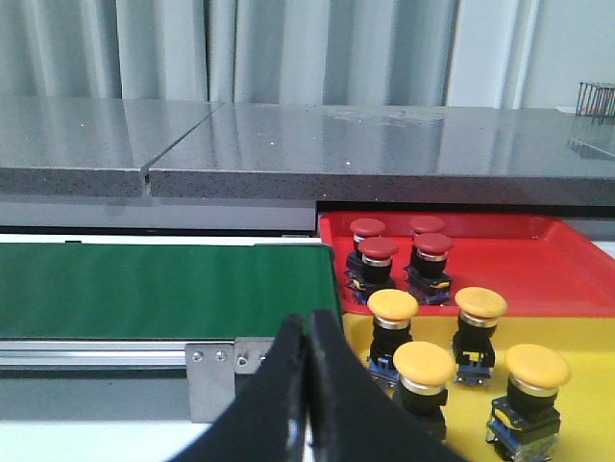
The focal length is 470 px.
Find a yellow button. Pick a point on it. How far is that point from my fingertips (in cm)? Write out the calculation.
Where the fingertips would meet: at (316, 349), depth ≈ 11.7 cm
Yellow button: at (421, 361), depth ≈ 29.8 cm
Ahead = object depth − fingertip depth = 29.8 − 11.7 = 18.1 cm
Right of the fingertips ≈ 7.0 cm
Down from the fingertips ≈ 5.7 cm
Distance = √(ahead² + right² + down²) = √(18.1² + 7.0² + 5.7²) = 20.2 cm
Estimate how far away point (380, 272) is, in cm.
45.0
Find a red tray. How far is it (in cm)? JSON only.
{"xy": [550, 271], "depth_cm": 56.7}
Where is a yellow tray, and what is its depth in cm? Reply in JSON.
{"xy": [583, 341], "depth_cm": 42.6}
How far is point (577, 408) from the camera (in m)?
0.365
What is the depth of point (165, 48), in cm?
115.7
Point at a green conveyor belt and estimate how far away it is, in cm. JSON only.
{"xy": [62, 291], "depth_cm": 37.9}
